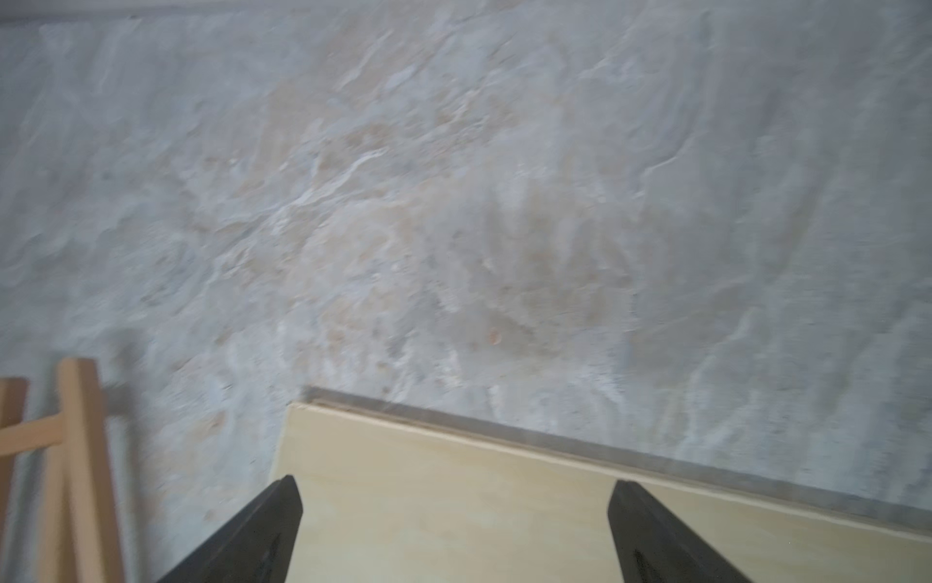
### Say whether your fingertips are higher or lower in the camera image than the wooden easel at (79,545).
Higher

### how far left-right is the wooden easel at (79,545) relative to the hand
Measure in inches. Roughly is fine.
11 in left

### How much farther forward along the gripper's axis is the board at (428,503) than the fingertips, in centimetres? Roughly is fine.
8 cm

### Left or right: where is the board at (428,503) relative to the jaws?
Left

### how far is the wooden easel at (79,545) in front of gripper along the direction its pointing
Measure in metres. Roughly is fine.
0.07 m

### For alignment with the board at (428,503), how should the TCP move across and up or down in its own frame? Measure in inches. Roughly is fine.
1 in left; 5 in down

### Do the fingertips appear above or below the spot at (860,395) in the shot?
Below

